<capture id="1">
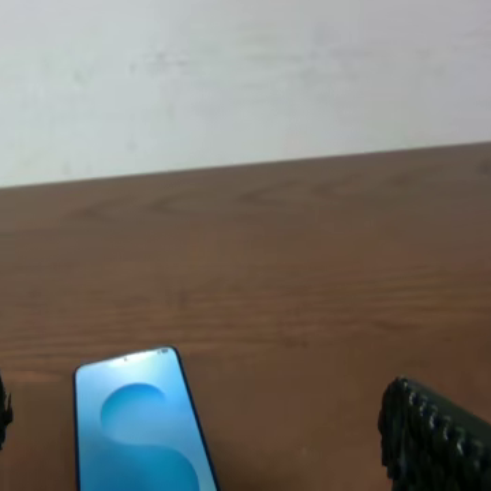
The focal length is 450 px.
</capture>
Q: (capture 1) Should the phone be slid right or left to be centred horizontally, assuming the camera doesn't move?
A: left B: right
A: B: right
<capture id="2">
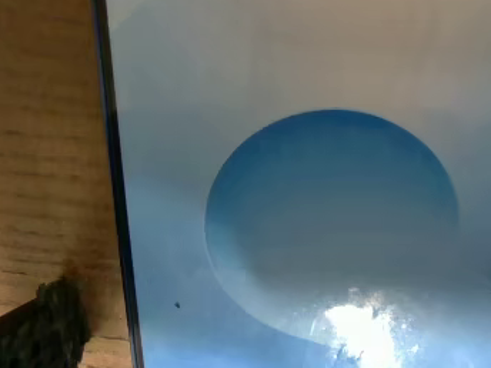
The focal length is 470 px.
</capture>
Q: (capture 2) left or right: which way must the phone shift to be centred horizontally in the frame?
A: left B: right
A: A: left
